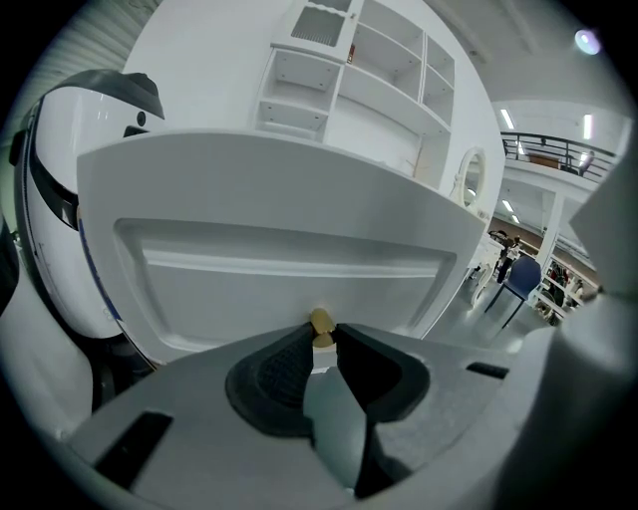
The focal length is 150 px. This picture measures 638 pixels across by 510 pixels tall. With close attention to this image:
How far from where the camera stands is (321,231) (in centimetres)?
9.6

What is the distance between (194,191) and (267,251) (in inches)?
2.31

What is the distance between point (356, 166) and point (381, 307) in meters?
0.121

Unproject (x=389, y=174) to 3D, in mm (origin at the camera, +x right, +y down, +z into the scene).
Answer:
(46, -53, 90)

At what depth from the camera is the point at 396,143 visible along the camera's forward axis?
2.524ft

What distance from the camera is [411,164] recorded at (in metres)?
0.812

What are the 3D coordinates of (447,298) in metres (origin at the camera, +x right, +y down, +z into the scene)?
(0.156, 0.057, 0.150)

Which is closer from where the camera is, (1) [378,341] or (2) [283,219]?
(1) [378,341]

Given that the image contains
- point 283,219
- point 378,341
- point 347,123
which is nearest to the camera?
point 378,341

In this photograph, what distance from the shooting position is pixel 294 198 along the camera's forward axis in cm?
8.4

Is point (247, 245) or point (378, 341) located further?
point (247, 245)

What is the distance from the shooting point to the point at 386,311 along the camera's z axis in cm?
13.6

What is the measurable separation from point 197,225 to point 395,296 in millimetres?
170

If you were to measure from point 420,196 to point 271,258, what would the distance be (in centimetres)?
12.1

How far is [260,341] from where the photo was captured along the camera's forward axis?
0.070 metres

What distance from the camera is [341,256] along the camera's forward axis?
111 millimetres

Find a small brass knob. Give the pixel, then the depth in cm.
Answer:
(322, 324), 10.5 cm

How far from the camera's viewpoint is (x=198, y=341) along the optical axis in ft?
0.349
